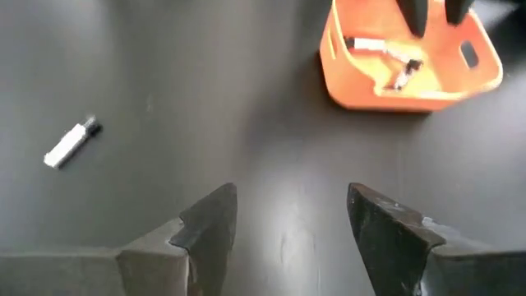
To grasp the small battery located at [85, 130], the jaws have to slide left.
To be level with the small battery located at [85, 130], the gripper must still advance 0.10 metres.
